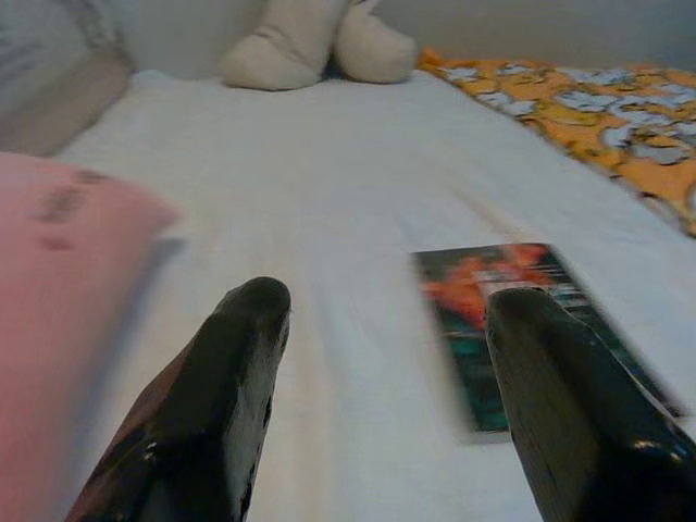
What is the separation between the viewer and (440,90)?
107.1 cm

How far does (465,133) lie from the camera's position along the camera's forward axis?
818 mm

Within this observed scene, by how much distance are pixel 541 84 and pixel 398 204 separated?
77.3 cm

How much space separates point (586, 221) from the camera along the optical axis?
1.765ft

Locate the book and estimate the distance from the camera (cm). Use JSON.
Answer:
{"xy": [464, 315], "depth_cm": 37.6}

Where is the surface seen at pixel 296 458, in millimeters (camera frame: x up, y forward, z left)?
(-120, 273, 33)

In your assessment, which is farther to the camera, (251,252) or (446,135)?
(446,135)

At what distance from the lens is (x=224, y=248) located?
1.546 ft

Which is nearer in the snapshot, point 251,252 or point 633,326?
point 633,326

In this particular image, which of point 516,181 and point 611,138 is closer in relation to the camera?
point 516,181

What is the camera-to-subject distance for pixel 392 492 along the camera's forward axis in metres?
0.26

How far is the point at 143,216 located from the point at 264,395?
33.7cm

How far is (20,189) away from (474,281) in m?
0.36

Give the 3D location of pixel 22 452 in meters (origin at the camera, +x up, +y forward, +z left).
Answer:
(-0.084, 0.197, 0.145)

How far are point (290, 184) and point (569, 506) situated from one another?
22.69 inches

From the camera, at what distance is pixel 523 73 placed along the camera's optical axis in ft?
3.96

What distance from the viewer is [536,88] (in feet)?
3.51

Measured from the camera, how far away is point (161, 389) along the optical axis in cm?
6.4
